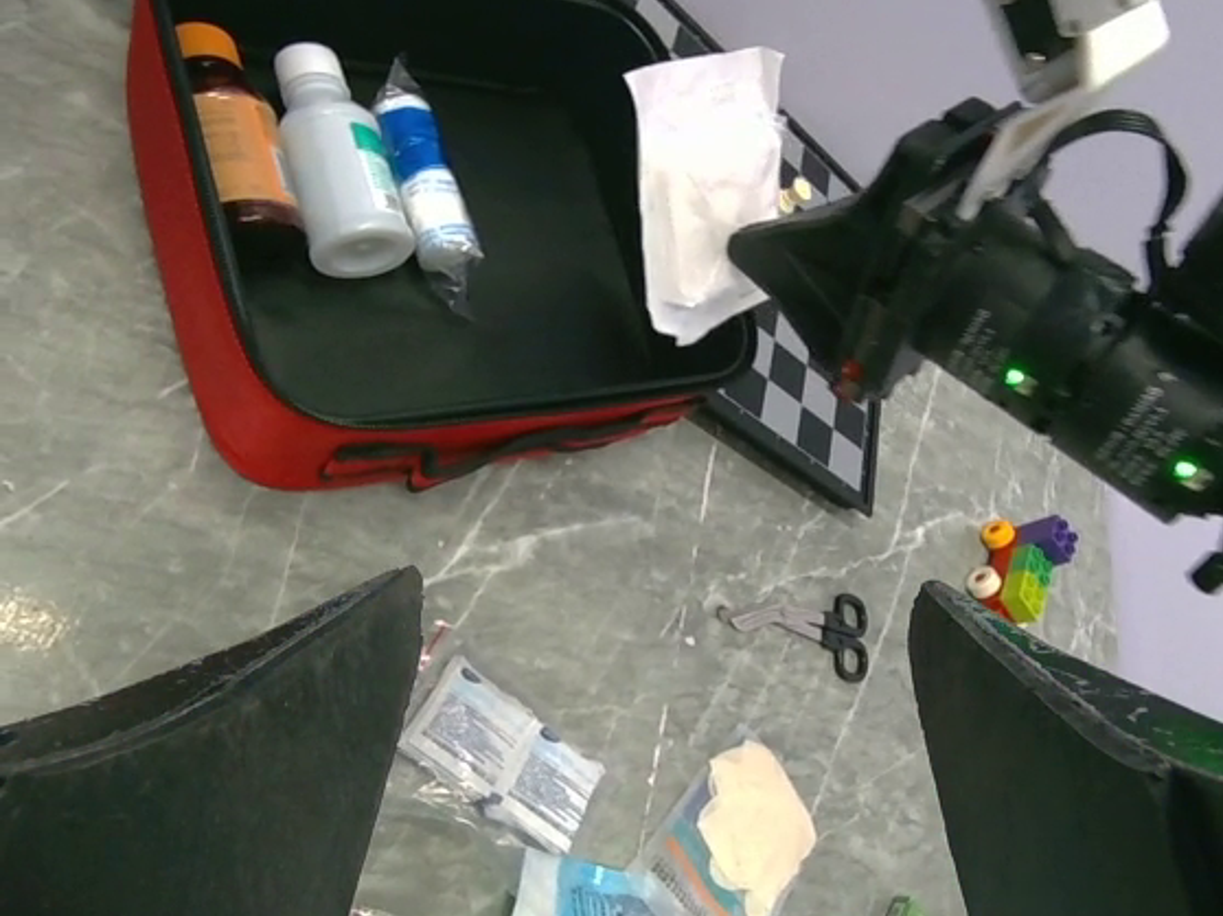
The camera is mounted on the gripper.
1. What width must the gripper clear to close on the white bottle?
Around 42 mm.
2. what length is the white bottle
Around 106 mm.
3. Please give distance of the white bottle near [343, 180] from the orange cap near [202, 38].
Around 79 mm.
4. Checking: how far is the orange cap near [202, 38] from my camera right now?
Around 358 mm.
